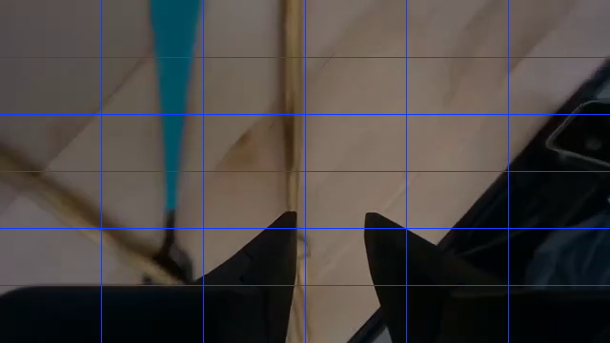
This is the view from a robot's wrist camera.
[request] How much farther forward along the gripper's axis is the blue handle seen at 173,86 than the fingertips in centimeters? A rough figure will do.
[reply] The blue handle seen at 173,86 is 3 centimeters ahead.
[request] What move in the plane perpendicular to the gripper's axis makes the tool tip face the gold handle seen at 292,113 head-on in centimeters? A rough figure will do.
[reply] You'd go 2 centimeters left and 3 centimeters up.
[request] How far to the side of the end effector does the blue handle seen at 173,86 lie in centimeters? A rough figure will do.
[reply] That's 6 centimeters left.
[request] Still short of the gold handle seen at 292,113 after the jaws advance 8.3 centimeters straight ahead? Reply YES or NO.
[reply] NO.
